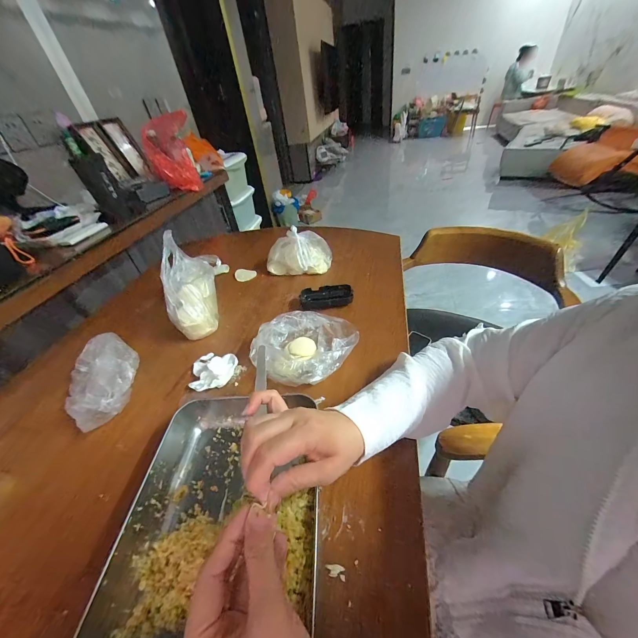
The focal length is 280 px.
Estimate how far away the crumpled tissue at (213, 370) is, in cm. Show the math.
Endpoints: (192, 372), (235, 372)
Physical span ≈ 7.2 cm
Span in pixels = 235 − 192 = 43 px
Depth = focal length × physical span ÷ span in pixels = 280 × 7.2 ÷ 43 = 46.9 cm
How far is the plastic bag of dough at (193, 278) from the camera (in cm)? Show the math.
Endpoints: (168, 229), (199, 339)
Physical span ≈ 23.4 cm
Span in pixels = √((199 − 168)² + (339 − 229)²) = 114 px
Depth = focal length × physical span ÷ span in pixels = 280 × 23.4 ÷ 114 = 57.5 cm
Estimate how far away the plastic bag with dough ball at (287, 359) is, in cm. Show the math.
Endpoints: (250, 345), (356, 345)
Physical span ≈ 18.3 cm
Span in pixels = 356 − 250 = 106 px
Depth = focal length × physical span ÷ span in pixels = 280 × 18.3 ÷ 106 = 48.3 cm
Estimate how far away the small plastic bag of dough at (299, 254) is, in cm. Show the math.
Endpoints: (267, 254), (332, 254)
Physical span ≈ 15.7 cm
Span in pixels = 332 − 267 = 65 px
Depth = focal length × physical span ÷ span in pixels = 280 × 15.7 ÷ 65 = 67.6 cm
